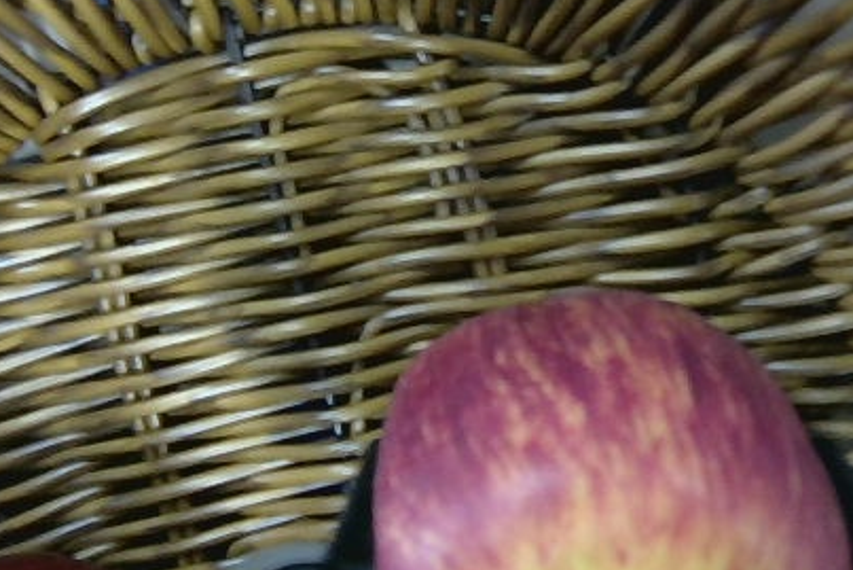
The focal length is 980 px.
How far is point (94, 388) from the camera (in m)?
0.163
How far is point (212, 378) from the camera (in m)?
0.164
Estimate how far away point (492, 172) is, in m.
0.160
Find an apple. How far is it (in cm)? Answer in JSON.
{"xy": [608, 503], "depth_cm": 10.6}
